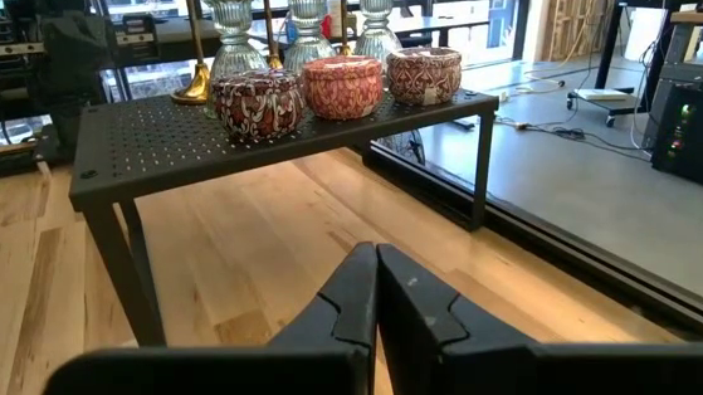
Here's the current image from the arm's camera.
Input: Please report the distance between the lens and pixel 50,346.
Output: The photo places pixel 50,346 at a depth of 29.5 cm.
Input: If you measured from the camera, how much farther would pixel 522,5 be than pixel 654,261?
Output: The depth of pixel 522,5 exceeds that of pixel 654,261 by 320.0 cm.
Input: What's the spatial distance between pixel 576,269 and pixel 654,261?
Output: The segment joining pixel 576,269 and pixel 654,261 has a length of 171.4 cm.
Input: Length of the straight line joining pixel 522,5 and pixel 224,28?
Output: The real-world distance between pixel 522,5 and pixel 224,28 is approximately 552.1 cm.
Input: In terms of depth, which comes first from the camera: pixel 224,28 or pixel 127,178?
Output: Of pixel 224,28 and pixel 127,178, the shallower in depth is pixel 127,178.
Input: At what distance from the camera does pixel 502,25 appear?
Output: The range from the camera to pixel 502,25 is 491.5 cm.
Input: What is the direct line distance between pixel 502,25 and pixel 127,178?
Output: The distance from pixel 502,25 to pixel 127,178 is 548.6 cm.
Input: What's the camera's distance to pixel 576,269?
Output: By my estimate, pixel 576,269 is 35.8 cm from the camera.
